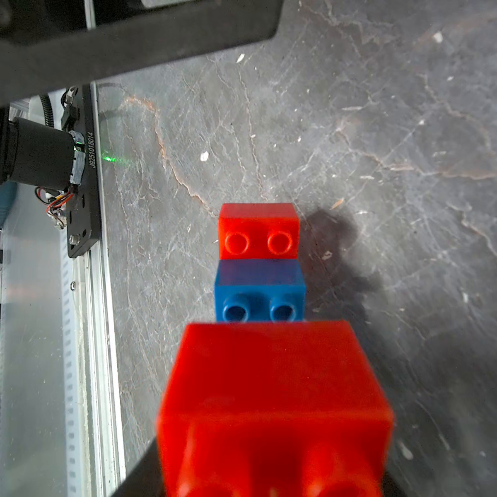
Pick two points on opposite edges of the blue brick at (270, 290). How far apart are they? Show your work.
True span ≈ 3.2 cm
Opposite edges: (214, 290), (305, 290)
Apparent span = 305 − 214 = 91 px
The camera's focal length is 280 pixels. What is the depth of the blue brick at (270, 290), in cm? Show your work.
Distance from the camera = focal length × true span ÷ apparent span = 280 × 3.2 ÷ 91 = 9.8 cm
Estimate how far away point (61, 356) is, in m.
0.332
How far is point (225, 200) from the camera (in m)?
0.169
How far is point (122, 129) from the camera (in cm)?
27.1
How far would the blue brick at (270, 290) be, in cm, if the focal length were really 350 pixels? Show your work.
Distance from the camera = focal length × true span ÷ apparent span = 350 × 3.2 ÷ 91 = 12.3 cm
